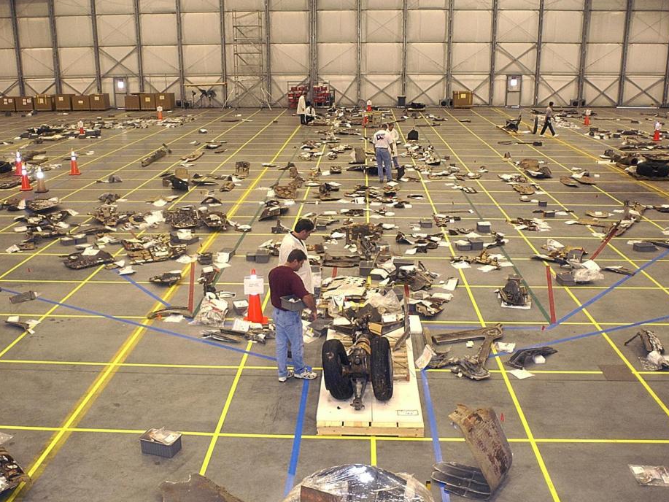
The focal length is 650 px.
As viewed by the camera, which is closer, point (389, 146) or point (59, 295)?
point (59, 295)

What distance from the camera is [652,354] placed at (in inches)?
386

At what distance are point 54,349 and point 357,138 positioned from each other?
75.2ft

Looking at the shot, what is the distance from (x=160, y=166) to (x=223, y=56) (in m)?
20.5

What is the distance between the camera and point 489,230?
648 inches

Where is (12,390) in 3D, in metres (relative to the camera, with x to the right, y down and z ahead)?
(-4.56, 1.98, 9.12)

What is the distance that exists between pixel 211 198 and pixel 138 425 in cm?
1213

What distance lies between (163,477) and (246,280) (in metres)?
3.80

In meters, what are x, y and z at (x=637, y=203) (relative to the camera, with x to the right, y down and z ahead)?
(8.91, -1.41, 19.13)

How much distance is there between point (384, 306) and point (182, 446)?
15.3ft

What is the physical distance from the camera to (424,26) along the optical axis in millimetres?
42573

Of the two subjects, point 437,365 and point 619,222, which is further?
point 619,222

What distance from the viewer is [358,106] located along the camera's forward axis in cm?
4360

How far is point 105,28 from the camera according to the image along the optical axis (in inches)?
1721

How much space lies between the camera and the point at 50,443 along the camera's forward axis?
7888 millimetres

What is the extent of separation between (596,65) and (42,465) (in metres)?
43.3

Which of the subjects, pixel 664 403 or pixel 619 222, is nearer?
pixel 664 403

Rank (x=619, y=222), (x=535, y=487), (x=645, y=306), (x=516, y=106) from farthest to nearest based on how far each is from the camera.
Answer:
1. (x=516, y=106)
2. (x=619, y=222)
3. (x=645, y=306)
4. (x=535, y=487)

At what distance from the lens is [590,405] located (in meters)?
8.62

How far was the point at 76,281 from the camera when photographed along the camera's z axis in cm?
1334

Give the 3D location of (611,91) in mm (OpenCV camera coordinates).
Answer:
(18396, -10607, 43229)

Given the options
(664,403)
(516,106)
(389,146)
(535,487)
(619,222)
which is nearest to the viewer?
(535,487)

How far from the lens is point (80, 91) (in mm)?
44975
